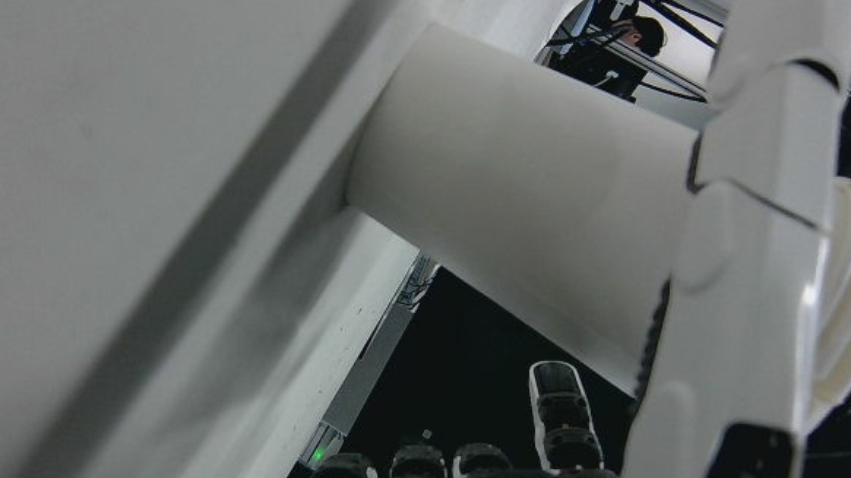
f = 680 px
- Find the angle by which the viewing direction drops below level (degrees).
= 4
